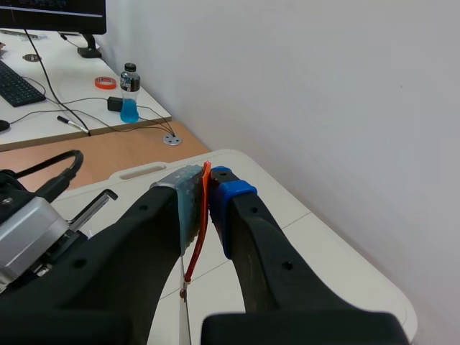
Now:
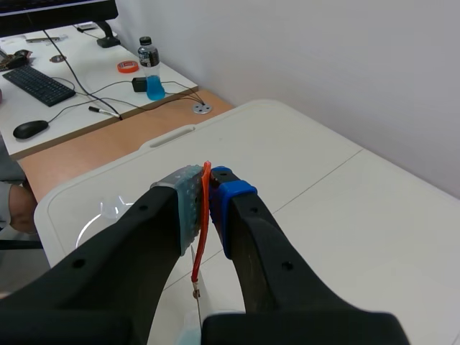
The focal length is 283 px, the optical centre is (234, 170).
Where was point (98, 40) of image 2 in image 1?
[79, 49]
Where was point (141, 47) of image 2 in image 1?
[124, 71]
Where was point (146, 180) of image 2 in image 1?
[112, 211]
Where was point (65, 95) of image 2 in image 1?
[33, 99]
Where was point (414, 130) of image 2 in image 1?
[353, 201]
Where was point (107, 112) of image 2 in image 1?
[76, 125]
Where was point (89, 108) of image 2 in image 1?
[58, 117]
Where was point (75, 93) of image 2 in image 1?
[45, 99]
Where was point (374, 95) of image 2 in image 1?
[325, 166]
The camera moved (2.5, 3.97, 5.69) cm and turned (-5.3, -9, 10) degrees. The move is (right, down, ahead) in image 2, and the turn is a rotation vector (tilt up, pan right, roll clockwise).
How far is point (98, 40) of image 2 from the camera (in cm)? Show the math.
Same point in image 1: (79, 49)
Lens distortion: small
Without the rotation = (79, 49) rotated by (5.3, 9, -10) degrees = (108, 52)
Parallax in y = 52 - 40 = 12 px
Pixels from centre = 52 - 170 = -118 px
Depth = (focal length × move down - pixels from centre × move ahead) / parallax = (283 × 3.97 - (-118) × 5.69) / 12 = (1123.51 - (-671.42)) / 12 = 1794.93 / 12 = 149.6 cm
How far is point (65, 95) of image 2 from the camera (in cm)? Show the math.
Same point in image 1: (33, 99)
Lens distortion: small
Without the rotation = (33, 99) rotated by (5.3, 9, -10) degrees = (80, 109)
Parallax in x = 80 - 65 = 15 px
Pixels from centre = 80 - 234 = -154 px
Depth = (focal length × move right - pixels from centre × move ahead) / parallax = (283 × 2.5 - (-154) × 5.69) / 15 = (707.5 - (-876.26)) / 15 = 1583.76 / 15 = 105.6 cm
